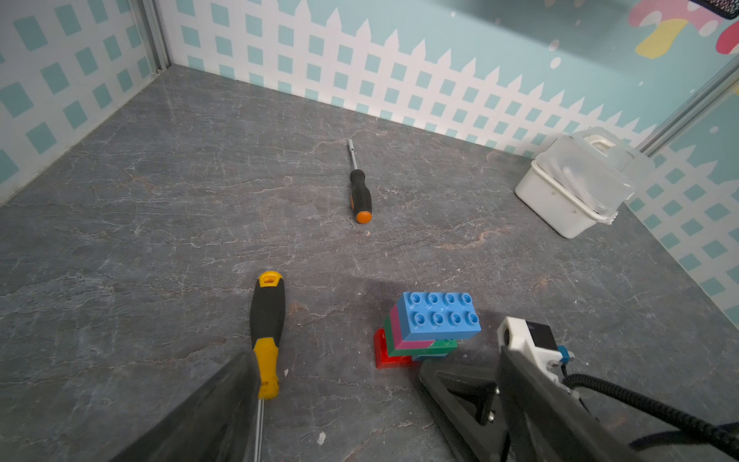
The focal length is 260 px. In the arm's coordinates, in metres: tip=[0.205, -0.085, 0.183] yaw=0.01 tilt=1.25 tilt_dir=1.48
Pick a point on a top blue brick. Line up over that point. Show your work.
Top blue brick: pixel (437, 315)
Spot straight below the gripper: (317, 437)
Gap right in the picture ~ 0.079 m
Gap up in the picture ~ 0.069 m
Picture right, in the arm's axes = (cos(yaw), sin(yaw)) = (cos(0.01), sin(0.01)) = (1.000, 0.010)
Picture up, in the arm's axes = (-sin(yaw), cos(yaw)) = (-0.010, 1.000)
Move = gap right * picture right + gap up * picture up = 0.079 * (1.000, 0.010) + 0.069 * (-0.010, 1.000) = (0.078, 0.070) m
Goal = tip + move = (0.205, -0.085) + (0.078, 0.070) = (0.283, -0.015) m
Distance to move = sqrt(0.078**2 + 0.070**2) = 0.105 m
Already lined up (within 0.02 m)? 0.105 >= 0.02, so no
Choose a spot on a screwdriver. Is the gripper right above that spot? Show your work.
Screwdriver: pixel (360, 193)
Spot straight below the gripper: (317, 437)
Gap right in the picture ~ 0.021 m
Gap up in the picture ~ 0.263 m
Picture right, in the arm's axes = (cos(yaw), sin(yaw)) = (cos(0.01), sin(0.01)) = (1.000, 0.010)
Picture up, in the arm's axes = (-sin(yaw), cos(yaw)) = (-0.010, 1.000)
Move = gap right * picture right + gap up * picture up = 0.021 * (1.000, 0.010) + 0.263 * (-0.010, 1.000) = (0.018, 0.263) m
Goal = tip + move = (0.205, -0.085) + (0.018, 0.263) = (0.223, 0.178) m
Distance to move = sqrt(0.018**2 + 0.263**2) = 0.264 m
Lined up (within 0.02 m)? 0.264 >= 0.02, so no
